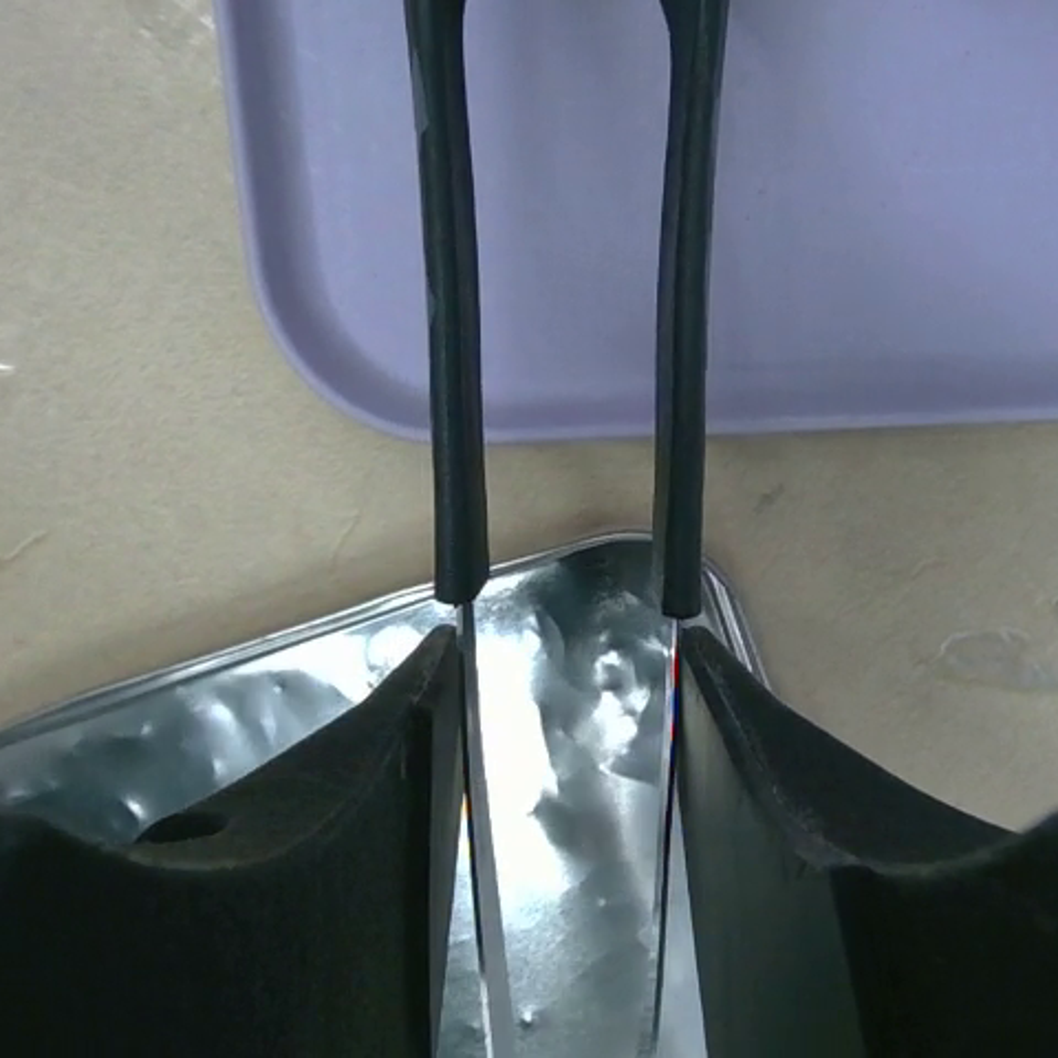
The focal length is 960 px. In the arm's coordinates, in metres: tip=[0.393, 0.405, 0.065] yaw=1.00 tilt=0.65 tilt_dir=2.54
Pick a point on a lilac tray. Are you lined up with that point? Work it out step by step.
Lilac tray: pixel (1054, 225)
Where the gripper would land if it went straight down: (569, 568)
Gap right in the image ≈ 0.092 m
Gap up in the image ≈ 0.066 m
Image right, in the arm's axes = (cos(yaw), sin(yaw)) = (cos(1.00), sin(1.00)) = (0.540, 0.841)
Image up, in the arm's axes = (-sin(yaw), cos(yaw)) = (-0.841, 0.540)
Move = gap right * image right + gap up * image up = 0.092 * (0.540, 0.841) + 0.066 * (-0.841, 0.540) = (-0.006, 0.113) m
Target = tip + move = (0.393, 0.405) + (-0.006, 0.113) = (0.387, 0.518) m
Length of the move = sqrt((-0.006)^2 + 0.113^2) = 0.113 m
Lined up (within 0.02 m)? 0.113 >= 0.02, so no
